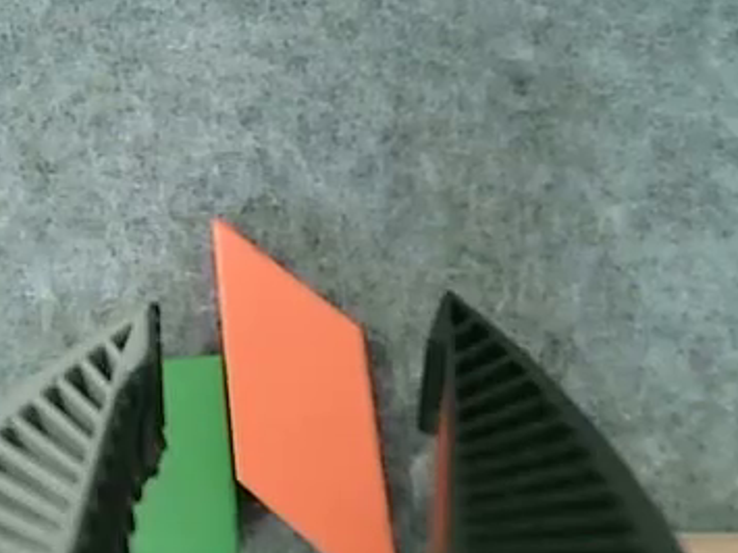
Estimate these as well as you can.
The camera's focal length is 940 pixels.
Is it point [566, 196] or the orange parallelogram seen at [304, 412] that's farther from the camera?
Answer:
point [566, 196]
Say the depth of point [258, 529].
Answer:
around 17.0 cm
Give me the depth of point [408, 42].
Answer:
around 19.6 cm
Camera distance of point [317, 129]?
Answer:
around 18.9 cm
